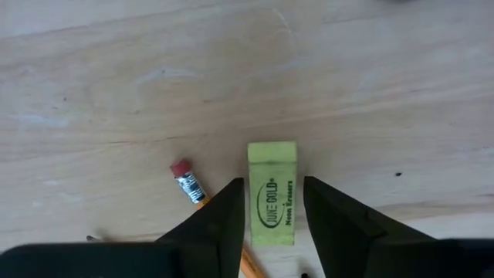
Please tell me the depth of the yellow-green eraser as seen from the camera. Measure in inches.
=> The range from the camera to the yellow-green eraser is 4.0 in.
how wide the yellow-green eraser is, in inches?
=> A grasp on the yellow-green eraser requires a jaw opening of about 0.7 in.
